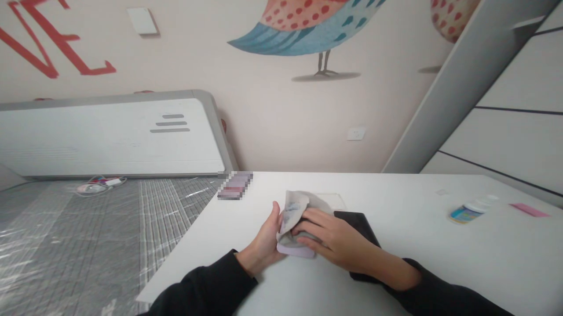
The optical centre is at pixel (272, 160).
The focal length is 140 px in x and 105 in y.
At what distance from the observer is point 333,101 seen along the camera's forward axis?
2.417 feet

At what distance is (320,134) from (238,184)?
2.166 feet

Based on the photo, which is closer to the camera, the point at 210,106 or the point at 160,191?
the point at 210,106

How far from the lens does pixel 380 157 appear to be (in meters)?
0.875

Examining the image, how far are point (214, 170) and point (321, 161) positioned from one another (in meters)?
0.711

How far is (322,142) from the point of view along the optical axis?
0.909 m

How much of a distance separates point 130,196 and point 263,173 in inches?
30.42

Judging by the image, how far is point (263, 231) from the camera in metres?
0.247

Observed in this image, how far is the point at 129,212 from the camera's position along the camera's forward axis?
2.113ft

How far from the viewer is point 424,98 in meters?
0.647

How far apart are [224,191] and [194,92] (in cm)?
56.0

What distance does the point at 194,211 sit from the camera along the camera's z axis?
1.994 ft

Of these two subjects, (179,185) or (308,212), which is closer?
(308,212)

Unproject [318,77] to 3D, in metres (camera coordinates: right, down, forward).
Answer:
(0.214, -0.507, 0.645)

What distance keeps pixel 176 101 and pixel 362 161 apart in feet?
3.661

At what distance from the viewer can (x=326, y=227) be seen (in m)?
0.228

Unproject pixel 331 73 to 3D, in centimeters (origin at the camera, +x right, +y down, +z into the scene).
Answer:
(26.4, -51.9, 62.6)

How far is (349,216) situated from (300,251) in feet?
0.599

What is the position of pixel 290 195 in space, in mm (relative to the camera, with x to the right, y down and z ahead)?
(39, 103, 306)

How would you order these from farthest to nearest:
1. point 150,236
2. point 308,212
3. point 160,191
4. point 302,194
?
1. point 160,191
2. point 150,236
3. point 302,194
4. point 308,212

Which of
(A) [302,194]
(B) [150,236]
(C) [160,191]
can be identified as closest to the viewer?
(A) [302,194]

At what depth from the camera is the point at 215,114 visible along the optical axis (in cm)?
64.5

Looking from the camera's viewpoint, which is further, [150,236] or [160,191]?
[160,191]
